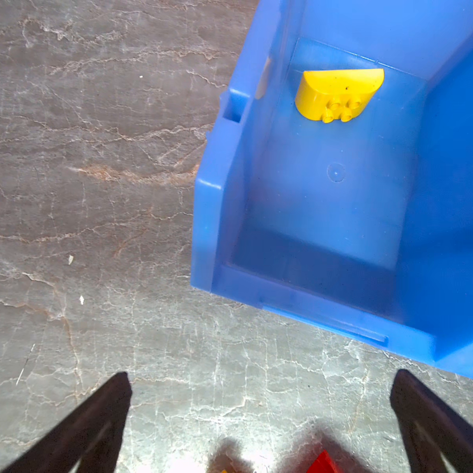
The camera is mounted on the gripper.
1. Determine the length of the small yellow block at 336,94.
About 59 millimetres, I think.
